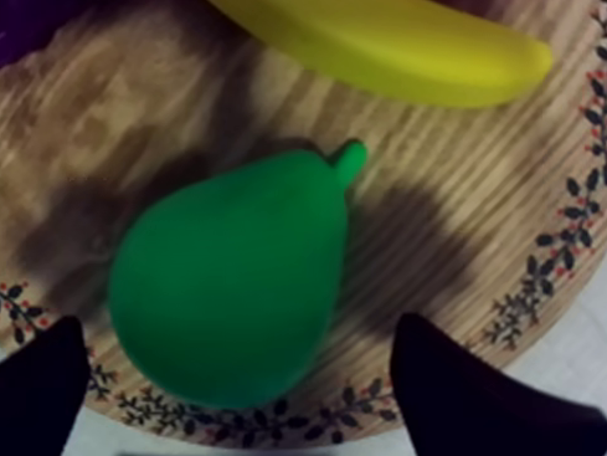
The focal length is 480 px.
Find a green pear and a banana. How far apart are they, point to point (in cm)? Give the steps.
Green pear: at (231, 295), depth: about 11.7 cm
Banana: at (386, 47), depth: about 11.3 cm
Gap across the image: about 7.3 cm
Depth gap = 11.7 - 11.3 = 0.4 cm
Total distance = sqrt(gap across the image^2 + depth gap^2) = sqrt(7.3^2 + 0.4^2) = 7.3 cm
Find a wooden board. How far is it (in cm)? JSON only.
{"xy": [76, 126], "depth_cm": 15.5}
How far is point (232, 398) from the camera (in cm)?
12.8
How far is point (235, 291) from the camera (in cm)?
11.7
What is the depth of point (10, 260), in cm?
16.6
